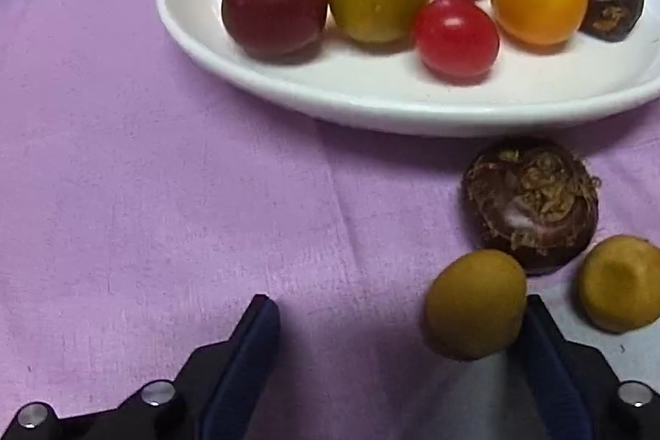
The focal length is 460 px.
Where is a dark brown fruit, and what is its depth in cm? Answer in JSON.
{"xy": [531, 199], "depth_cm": 11.6}
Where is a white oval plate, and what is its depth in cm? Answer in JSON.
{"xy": [593, 79], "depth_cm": 16.4}
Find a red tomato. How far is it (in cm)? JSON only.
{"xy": [457, 38], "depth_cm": 14.3}
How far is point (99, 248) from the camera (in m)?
0.127
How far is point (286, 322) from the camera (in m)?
0.118
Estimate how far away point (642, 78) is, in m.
0.149
